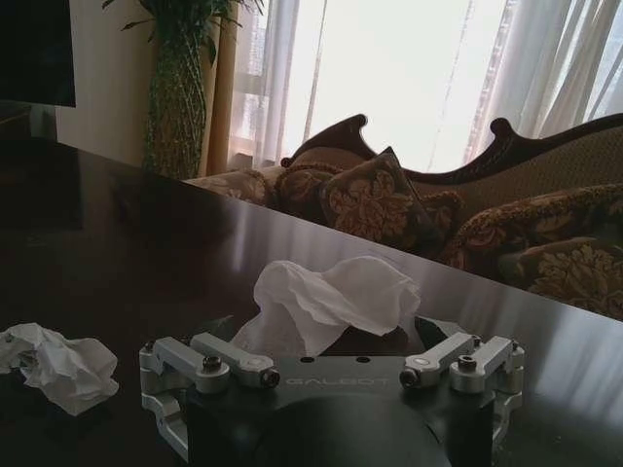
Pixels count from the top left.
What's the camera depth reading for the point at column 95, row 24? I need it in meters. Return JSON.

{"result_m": 2.23}

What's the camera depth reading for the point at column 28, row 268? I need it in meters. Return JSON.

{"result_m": 0.26}

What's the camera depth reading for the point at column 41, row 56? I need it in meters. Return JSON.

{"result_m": 1.86}

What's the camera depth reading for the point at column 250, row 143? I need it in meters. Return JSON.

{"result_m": 2.66}

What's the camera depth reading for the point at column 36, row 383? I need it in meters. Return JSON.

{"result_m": 0.16}

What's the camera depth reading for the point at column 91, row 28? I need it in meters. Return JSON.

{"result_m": 2.22}

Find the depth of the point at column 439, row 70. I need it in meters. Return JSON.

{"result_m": 1.98}

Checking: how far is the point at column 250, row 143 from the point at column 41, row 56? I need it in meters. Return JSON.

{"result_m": 1.24}

